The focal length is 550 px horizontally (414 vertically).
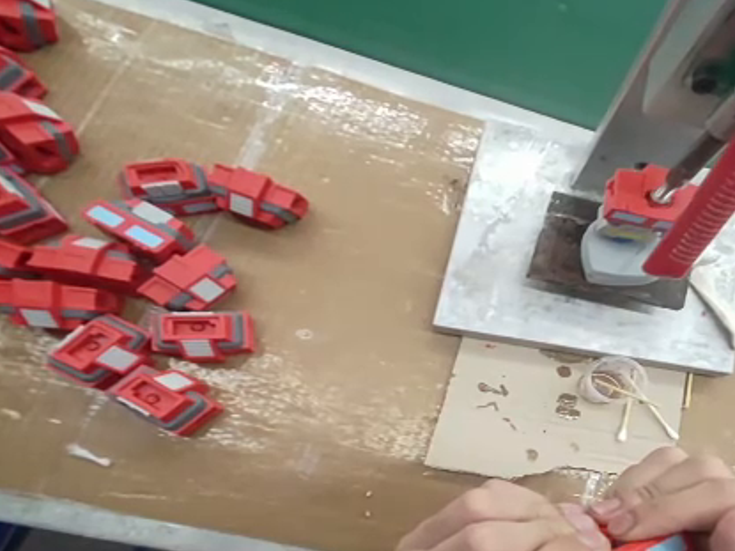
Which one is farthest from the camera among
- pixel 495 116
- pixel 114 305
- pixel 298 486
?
pixel 495 116

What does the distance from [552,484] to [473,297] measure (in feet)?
0.53

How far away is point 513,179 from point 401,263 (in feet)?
0.35

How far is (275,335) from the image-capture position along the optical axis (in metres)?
0.36

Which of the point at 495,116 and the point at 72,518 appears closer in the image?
the point at 72,518

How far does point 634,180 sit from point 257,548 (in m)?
0.33

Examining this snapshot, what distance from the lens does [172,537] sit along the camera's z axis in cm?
30.6

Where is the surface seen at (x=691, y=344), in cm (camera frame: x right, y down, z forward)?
(20.2, 5.0, 31.9)

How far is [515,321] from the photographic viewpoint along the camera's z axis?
13.17 inches

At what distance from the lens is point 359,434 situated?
12.71 inches

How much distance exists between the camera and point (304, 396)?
33.8 cm

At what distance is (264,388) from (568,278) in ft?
0.65

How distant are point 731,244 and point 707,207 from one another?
0.646 feet

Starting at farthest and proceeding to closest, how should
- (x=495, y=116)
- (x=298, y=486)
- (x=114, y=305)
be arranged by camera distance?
1. (x=495, y=116)
2. (x=114, y=305)
3. (x=298, y=486)

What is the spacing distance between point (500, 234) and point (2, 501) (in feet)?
1.11

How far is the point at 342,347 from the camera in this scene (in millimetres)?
354

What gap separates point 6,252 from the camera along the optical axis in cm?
35.8

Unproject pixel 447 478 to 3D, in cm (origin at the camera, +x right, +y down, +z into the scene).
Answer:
(4.1, 15.4, 30.3)

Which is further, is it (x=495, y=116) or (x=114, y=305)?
(x=495, y=116)

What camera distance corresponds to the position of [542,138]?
407 mm

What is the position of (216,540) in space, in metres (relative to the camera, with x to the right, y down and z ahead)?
(-0.087, 0.191, 0.302)

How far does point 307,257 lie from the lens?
38.5 cm
